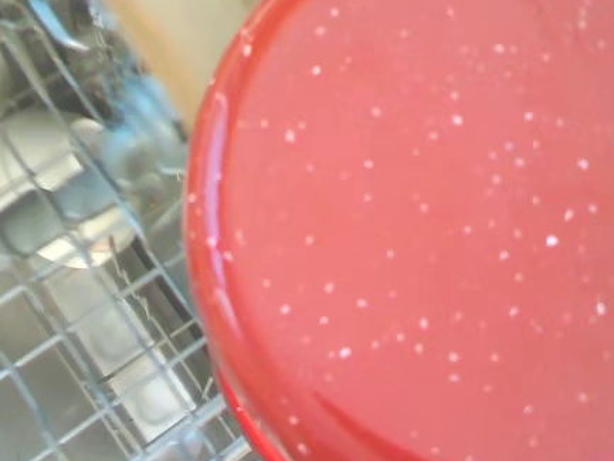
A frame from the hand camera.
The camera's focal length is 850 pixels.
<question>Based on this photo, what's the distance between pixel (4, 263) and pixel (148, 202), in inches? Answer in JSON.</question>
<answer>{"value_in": 3.2}</answer>
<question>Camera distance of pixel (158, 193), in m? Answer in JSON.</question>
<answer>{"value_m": 0.456}</answer>
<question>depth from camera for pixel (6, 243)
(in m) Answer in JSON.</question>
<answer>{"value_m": 0.452}</answer>
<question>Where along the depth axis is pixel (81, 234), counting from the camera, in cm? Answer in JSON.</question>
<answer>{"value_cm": 45.3}</answer>
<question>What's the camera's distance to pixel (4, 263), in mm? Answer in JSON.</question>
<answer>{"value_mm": 449}</answer>
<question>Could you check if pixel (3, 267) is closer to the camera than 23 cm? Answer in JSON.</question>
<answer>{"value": false}</answer>
